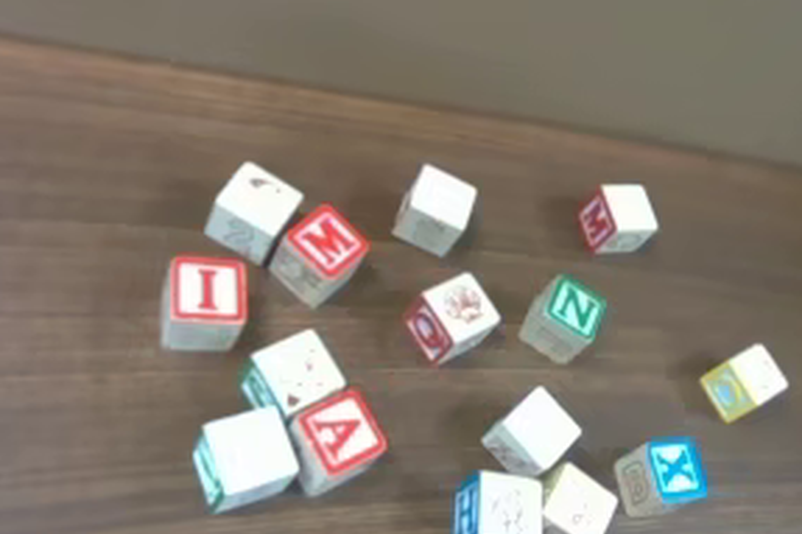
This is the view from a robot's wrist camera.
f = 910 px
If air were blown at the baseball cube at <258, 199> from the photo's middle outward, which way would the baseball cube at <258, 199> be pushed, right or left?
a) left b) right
a)
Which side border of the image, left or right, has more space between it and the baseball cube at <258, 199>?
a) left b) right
b)
